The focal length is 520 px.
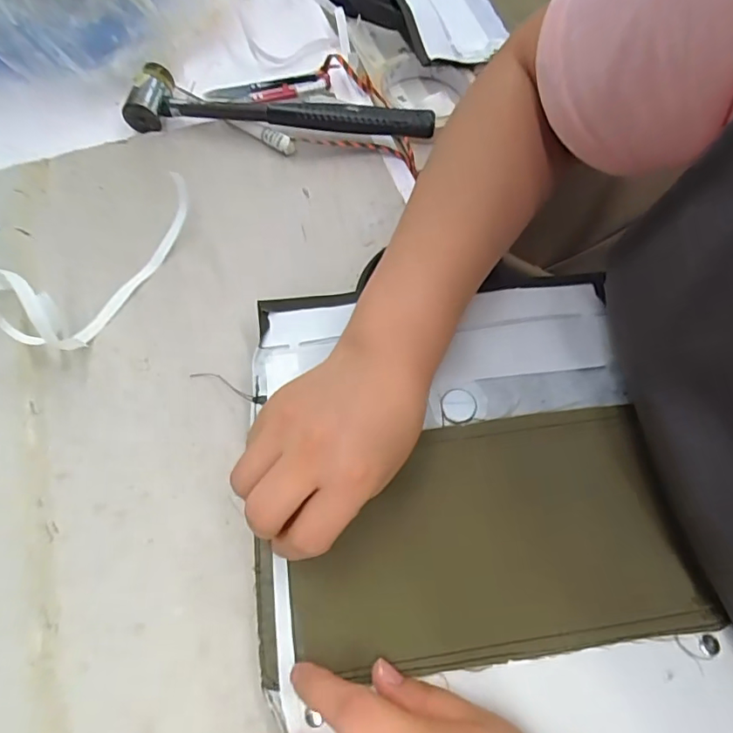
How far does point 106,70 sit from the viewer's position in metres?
0.419

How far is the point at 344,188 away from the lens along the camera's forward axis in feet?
1.303

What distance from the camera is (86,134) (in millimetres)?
462

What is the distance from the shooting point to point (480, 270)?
12.12 inches

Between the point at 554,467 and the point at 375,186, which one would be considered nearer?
the point at 554,467

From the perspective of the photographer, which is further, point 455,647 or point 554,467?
point 554,467

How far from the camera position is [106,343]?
34.4 centimetres

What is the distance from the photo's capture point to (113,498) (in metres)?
0.301

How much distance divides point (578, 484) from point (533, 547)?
0.046 m

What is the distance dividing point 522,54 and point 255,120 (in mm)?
211

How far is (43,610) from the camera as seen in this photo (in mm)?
276

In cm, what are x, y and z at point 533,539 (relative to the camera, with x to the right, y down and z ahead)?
(9.3, 9.6, 28.7)

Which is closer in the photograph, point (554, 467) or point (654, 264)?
point (654, 264)

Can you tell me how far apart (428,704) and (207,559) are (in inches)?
5.31

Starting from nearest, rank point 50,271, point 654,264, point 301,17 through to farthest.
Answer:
point 654,264
point 50,271
point 301,17

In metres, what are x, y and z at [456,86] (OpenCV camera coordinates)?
(0.084, -0.260, 0.482)

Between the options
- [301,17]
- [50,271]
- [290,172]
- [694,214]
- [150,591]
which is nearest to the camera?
[694,214]

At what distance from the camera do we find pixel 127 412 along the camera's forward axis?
327 mm

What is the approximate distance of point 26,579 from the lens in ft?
0.925

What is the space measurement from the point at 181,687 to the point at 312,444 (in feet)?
0.476

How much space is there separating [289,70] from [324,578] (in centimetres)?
42.3

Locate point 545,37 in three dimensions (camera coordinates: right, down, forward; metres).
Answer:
(0.095, -0.174, 0.274)

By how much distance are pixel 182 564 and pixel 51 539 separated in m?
0.077
